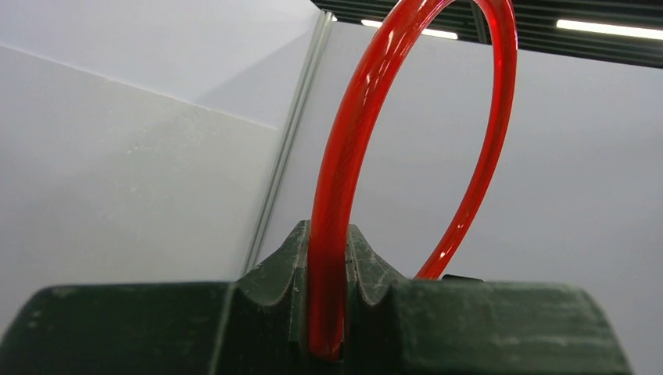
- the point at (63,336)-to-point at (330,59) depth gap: 92.9 cm
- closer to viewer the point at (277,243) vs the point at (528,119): The point at (528,119)
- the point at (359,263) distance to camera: 9.5 cm
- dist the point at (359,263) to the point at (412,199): 77.7 cm
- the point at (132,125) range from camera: 64.0 cm
